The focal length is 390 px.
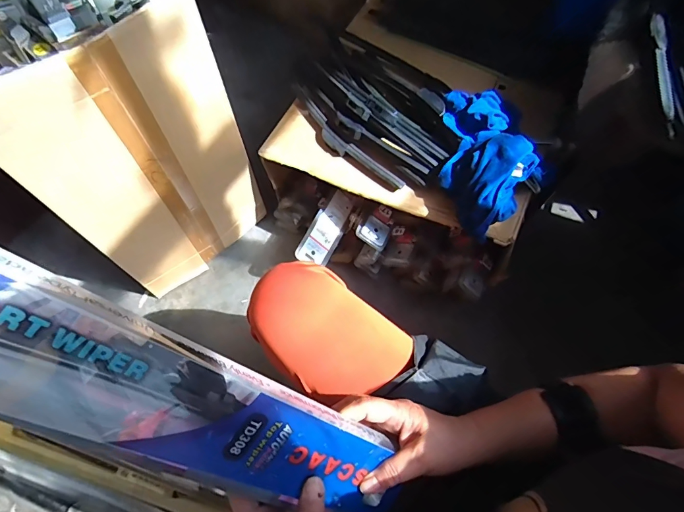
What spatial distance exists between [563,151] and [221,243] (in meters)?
0.803

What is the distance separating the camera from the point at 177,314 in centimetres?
88.1

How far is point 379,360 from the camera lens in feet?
1.360

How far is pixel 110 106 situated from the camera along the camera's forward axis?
54.7 centimetres

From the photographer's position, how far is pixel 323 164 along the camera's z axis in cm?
79.4

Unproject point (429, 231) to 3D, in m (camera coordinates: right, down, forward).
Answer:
(0.188, -0.051, 0.841)

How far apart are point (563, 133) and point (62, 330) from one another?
3.025 ft

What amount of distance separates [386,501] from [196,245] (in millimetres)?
682

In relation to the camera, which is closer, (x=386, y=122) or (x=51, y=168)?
(x=51, y=168)

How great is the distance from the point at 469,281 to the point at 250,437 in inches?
25.64

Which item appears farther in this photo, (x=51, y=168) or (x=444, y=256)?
(x=444, y=256)

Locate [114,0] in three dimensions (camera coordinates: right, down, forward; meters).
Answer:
(-0.289, -0.325, 0.520)

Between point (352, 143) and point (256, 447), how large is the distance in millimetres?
634

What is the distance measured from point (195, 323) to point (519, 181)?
0.723m

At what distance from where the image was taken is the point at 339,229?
86.5 centimetres

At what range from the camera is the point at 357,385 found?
0.415 m

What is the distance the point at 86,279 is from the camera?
989mm

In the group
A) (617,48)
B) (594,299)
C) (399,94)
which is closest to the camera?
(617,48)

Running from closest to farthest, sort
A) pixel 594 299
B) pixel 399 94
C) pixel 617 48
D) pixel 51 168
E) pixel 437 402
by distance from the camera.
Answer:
pixel 437 402, pixel 51 168, pixel 617 48, pixel 399 94, pixel 594 299

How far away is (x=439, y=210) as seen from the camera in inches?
28.16

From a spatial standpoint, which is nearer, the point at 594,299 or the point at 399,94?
the point at 399,94

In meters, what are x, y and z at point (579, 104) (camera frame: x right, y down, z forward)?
(0.435, -0.276, 0.711)

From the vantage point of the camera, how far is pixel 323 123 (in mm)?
816
